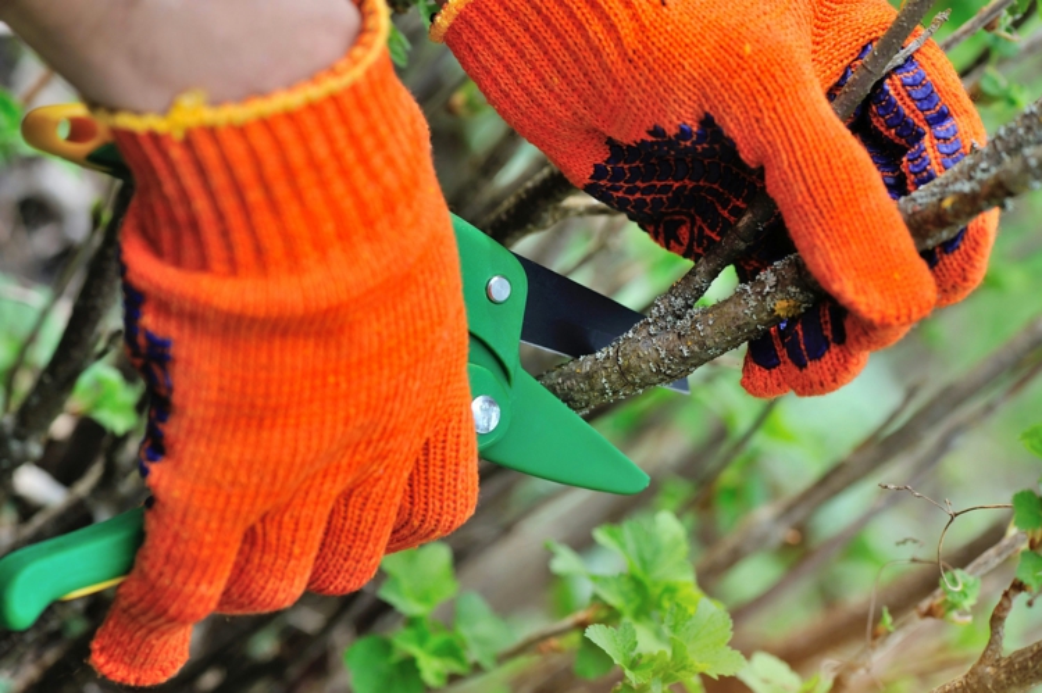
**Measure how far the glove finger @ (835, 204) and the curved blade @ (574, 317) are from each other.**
0.096m.

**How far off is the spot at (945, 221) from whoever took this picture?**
0.268m.

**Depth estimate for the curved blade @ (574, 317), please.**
0.347m.

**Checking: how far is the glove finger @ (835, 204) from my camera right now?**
0.271m.

